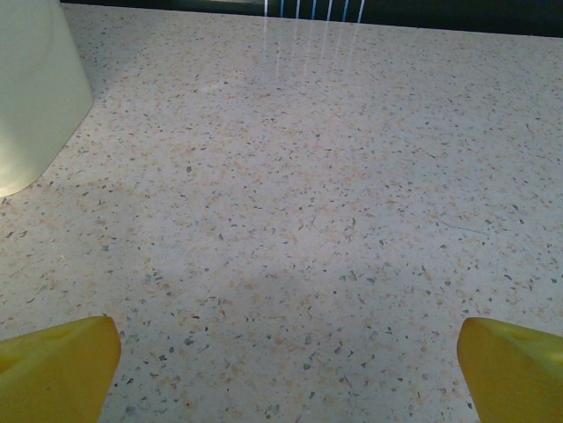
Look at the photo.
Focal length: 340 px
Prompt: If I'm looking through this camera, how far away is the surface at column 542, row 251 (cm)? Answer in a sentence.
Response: In this image, the depth of the surface at column 542, row 251 is roughly 19.7 cm.

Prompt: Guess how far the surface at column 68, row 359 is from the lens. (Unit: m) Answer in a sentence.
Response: The camera sees the surface at column 68, row 359 at a depth of 0.074 m.

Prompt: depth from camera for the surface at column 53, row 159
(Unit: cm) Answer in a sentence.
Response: The surface at column 53, row 159 is at a depth of 21.5 cm.

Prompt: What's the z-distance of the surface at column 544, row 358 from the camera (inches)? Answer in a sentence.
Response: The surface at column 544, row 358 lies at roughly 2.7 in from the camera.

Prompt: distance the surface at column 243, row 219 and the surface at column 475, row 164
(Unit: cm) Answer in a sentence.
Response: The 3D distance between the surface at column 243, row 219 and the surface at column 475, row 164 comes to 17.1 cm.

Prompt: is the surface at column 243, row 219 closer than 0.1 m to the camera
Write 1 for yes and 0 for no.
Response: 0

